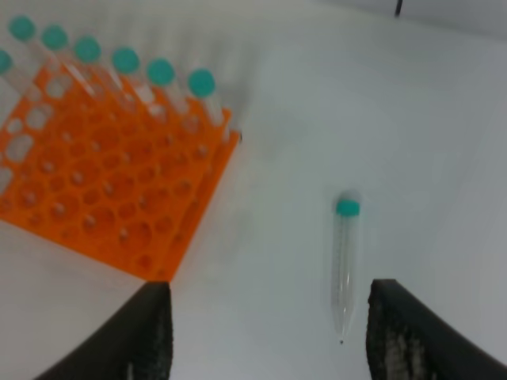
Which half of the photo would you search to find the part of the rack located at (x=104, y=199), left or right?

left

If the tube located at (x=344, y=265) swapped spots with whatever lies at the centre of the frame, would the tube located at (x=344, y=265) head right or left?

left

Before grasping, the arm should get the tube located at (x=344, y=265) into the image centre. Should the camera yaw left or right?

right

